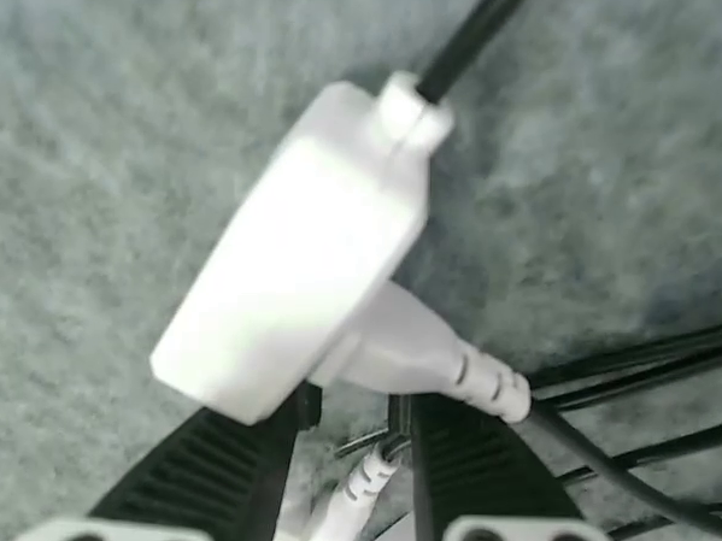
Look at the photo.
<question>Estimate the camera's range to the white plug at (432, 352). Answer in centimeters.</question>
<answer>It's roughly 8.6 cm from the lens.</answer>
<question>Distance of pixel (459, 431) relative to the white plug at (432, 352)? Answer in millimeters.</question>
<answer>The distance is about 20 mm.</answer>
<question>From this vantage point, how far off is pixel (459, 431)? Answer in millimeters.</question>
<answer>It's about 97 mm away.</answer>
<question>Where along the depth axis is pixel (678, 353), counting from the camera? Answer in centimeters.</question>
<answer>I'd say 9.7 cm.</answer>
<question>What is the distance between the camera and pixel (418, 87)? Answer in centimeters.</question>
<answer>6.6 cm.</answer>
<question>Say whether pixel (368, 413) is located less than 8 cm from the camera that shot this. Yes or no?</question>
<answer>no</answer>
